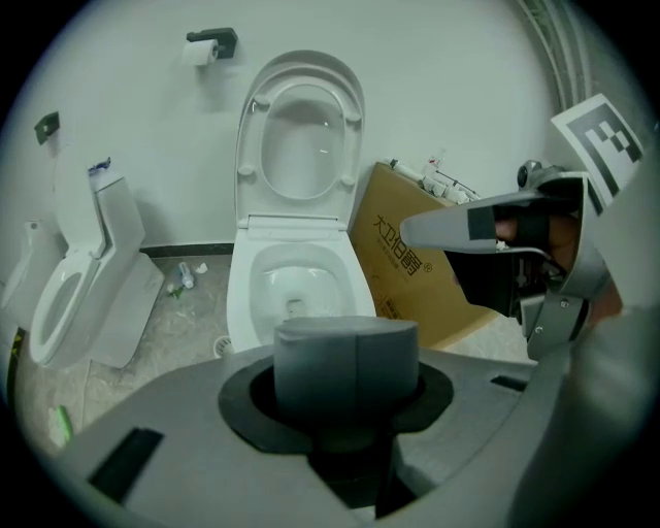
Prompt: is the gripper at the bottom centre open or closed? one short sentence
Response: It looks closed, with the grey fingers pressed together.

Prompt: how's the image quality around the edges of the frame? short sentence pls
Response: The edges are distorted by the wide lens and the corners fade to black.

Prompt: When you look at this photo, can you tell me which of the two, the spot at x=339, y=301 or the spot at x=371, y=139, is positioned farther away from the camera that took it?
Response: The spot at x=371, y=139 lies farther out.

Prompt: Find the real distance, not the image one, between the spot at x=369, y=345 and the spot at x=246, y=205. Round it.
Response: About 0.51 m, straight-line.

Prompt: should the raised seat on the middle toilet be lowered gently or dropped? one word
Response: Gently

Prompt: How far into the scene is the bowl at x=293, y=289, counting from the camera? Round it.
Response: Looks like 0.59 m.

